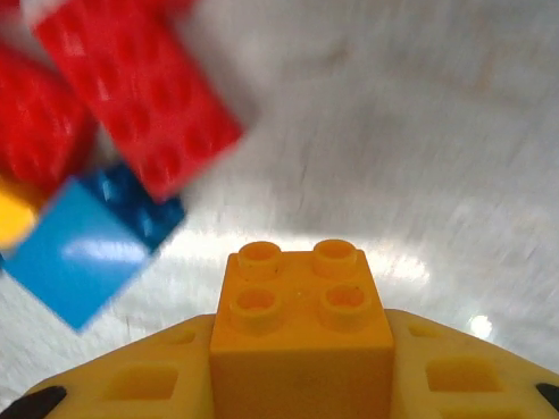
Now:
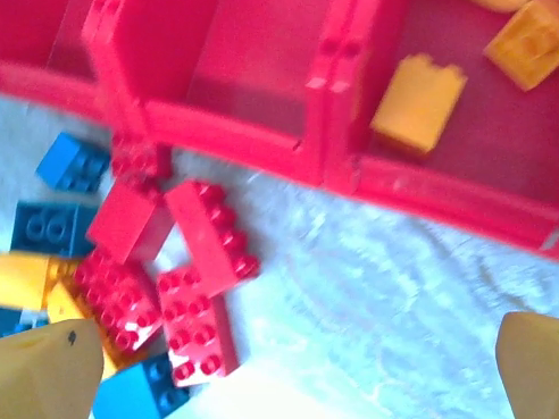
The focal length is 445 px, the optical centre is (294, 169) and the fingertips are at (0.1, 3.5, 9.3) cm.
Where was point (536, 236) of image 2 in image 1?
out of view
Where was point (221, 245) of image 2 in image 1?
out of view
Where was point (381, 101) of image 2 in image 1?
out of view
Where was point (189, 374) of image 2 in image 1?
[170, 169]
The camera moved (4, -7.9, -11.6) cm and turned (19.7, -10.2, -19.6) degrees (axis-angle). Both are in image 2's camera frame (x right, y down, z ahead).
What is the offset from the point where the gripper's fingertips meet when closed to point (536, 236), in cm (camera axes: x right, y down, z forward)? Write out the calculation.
Match in image 1: out of view, so can't triangulate
Depth by eye ≈ 19.2 cm
Right of the camera ≈ 10.6 cm
Down from the camera ≈ 2.9 cm
Offset = (right, down, depth) - fingertips = (10.6, 2.9, 19.2) - (0.1, 3.5, 9.3) = (10.5, -0.6, 9.9) cm
If I closed now, would that point be between the fingertips? no
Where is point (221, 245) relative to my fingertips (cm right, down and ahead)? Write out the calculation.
Match in image 1: out of view, so can't triangulate
Depth by eye ≈ 23.6 cm
Right of the camera = (x - centre x) · depth / focal length = (221 - 294) · 23.6 / 445 = -3.9 cm
Down from the camera = (y - centre y) · depth / focal length = (245 - 169) · 23.6 / 445 = 4.0 cm
Offset = (right, down, depth) - fingertips = (-3.9, 4.0, 23.6) - (0.1, 3.5, 9.3) = (-4.0, 0.5, 14.3) cm
If I closed now, would that point be between the fingertips? no
